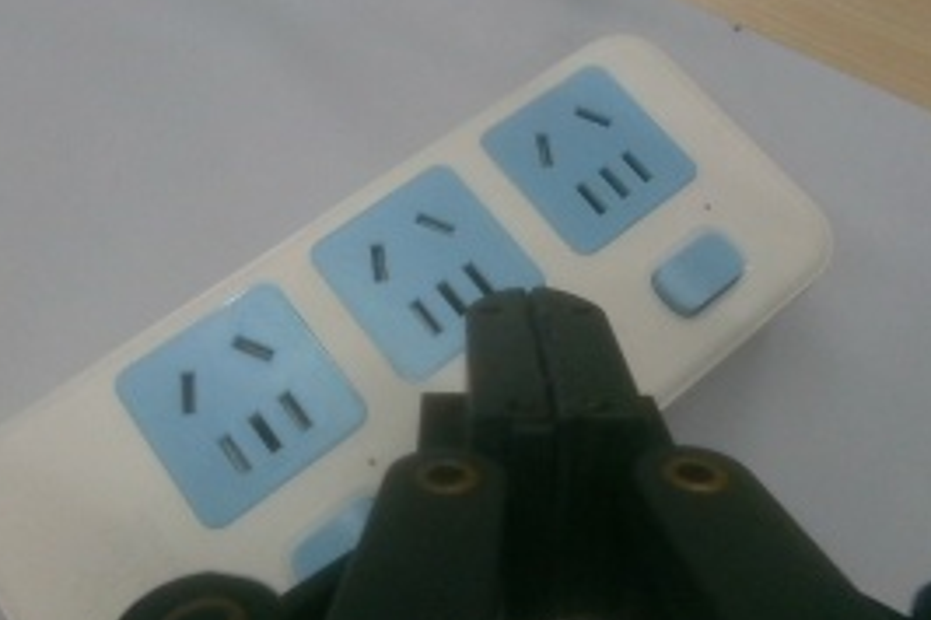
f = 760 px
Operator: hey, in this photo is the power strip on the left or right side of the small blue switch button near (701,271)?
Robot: left
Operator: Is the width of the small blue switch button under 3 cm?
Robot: yes
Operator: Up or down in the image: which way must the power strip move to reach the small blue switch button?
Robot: up
